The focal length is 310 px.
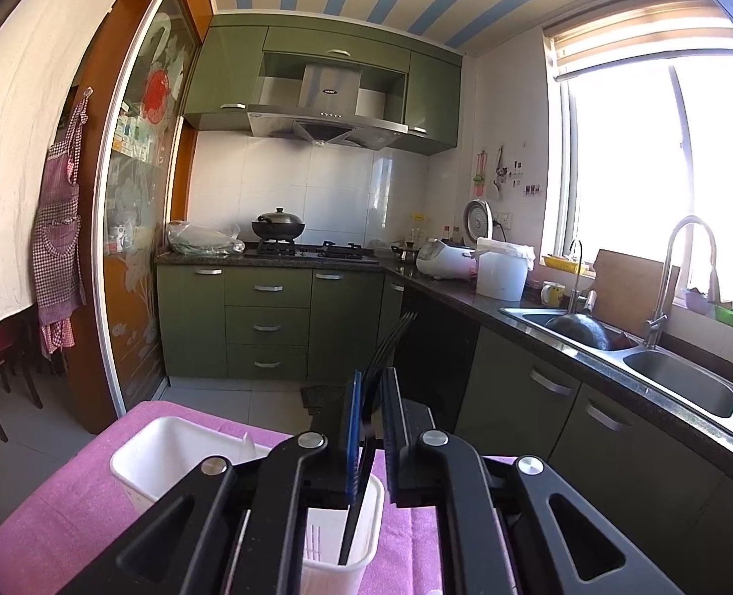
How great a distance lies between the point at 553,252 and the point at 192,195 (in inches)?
87.87

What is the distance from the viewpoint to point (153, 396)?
134.9 cm

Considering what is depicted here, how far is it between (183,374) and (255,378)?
0.454 m

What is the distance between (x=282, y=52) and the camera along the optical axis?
4.568ft

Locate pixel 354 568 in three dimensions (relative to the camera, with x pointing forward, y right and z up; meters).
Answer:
(0.087, -0.005, -0.107)

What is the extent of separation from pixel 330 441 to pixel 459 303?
0.976 metres

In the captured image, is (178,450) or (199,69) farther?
(199,69)

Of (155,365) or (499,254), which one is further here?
(155,365)

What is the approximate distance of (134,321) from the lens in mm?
1164

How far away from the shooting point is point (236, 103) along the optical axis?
1410 millimetres

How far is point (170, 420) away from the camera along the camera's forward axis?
15.6 centimetres

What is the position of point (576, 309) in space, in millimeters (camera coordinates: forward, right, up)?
(957, 781, -39)

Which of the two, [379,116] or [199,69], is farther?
[379,116]

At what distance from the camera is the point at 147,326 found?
4.336 ft

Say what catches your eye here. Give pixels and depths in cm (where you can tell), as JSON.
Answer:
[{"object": "black fork", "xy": [368, 458]}, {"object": "green cabinets", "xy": [270, 321], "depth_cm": 163.2}]

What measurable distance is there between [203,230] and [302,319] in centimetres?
76.6

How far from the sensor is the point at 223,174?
1837 mm

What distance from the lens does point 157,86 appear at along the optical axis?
0.968m
